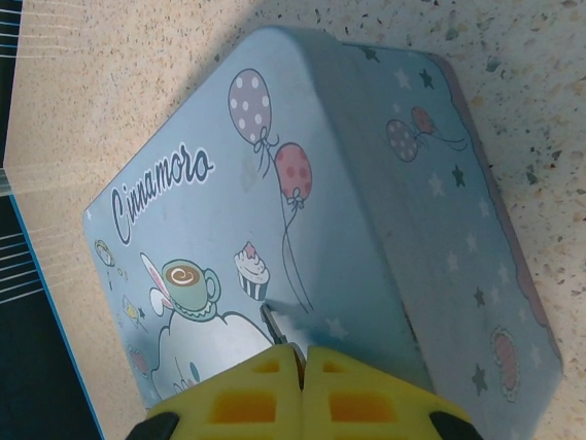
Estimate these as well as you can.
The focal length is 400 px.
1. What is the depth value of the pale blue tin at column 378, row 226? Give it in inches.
3.1 inches.
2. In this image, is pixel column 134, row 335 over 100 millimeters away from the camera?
Yep.
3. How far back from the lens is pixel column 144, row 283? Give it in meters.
0.161 meters.
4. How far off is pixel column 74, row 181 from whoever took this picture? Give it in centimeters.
43.5 centimeters.
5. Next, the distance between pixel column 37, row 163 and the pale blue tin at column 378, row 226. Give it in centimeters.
57.3 centimeters.
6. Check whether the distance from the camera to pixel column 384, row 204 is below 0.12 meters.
Yep.
